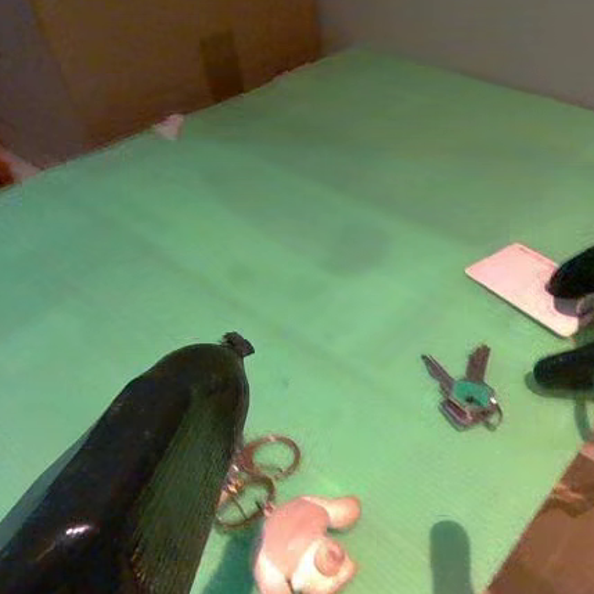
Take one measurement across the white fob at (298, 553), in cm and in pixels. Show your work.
Real size ≈ 3.6 cm
Opposite edges: (256, 550), (349, 557)
Size in the image = √((349 - 256)² + (557 - 550)²) = 93 px
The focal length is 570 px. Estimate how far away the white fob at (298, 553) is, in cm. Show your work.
Distance from the camera = focal length · real size / size in the image = 570 · 3.6 / 93 = 22.1 cm
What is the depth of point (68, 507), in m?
0.06
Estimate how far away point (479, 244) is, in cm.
39.3
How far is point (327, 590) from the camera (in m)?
0.21
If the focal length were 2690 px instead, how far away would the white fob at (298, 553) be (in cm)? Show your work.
Distance from the camera = focal length · real size / size in the image = 2690 · 3.6 / 93 = 104.1 cm
